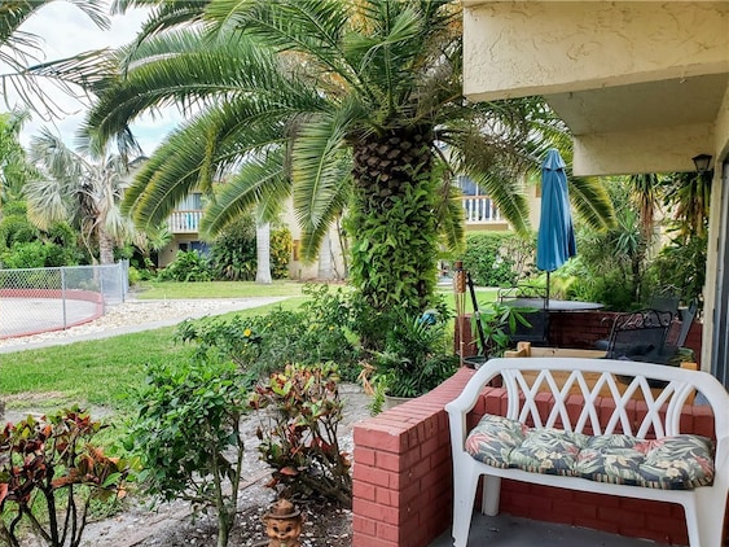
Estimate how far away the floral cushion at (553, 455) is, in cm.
274.8
